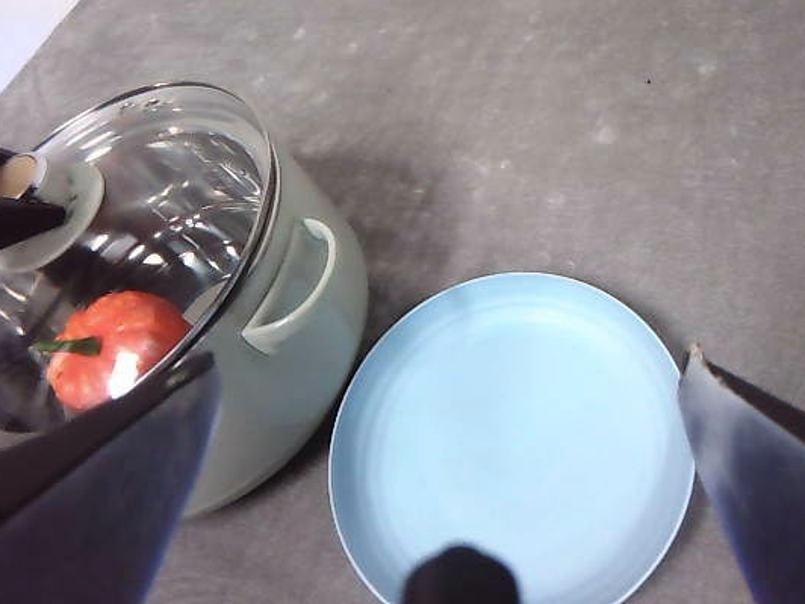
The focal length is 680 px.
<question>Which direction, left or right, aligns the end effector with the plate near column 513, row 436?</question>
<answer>Right, judging by the image.</answer>
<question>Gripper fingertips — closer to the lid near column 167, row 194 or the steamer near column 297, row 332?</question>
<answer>The answer is the steamer.</answer>
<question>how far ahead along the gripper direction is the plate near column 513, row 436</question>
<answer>Around 20 centimeters to go.</answer>
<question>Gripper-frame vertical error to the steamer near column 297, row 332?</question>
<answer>The gripper should go 9 centimeters down.</answer>
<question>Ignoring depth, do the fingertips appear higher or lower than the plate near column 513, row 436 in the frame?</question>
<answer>The fingertips are higher in the frame.</answer>
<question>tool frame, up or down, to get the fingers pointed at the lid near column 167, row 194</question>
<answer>Shift down.</answer>
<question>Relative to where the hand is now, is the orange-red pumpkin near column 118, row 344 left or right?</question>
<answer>Hmm, left.</answer>
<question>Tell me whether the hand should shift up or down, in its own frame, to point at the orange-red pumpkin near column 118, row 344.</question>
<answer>Go down.</answer>
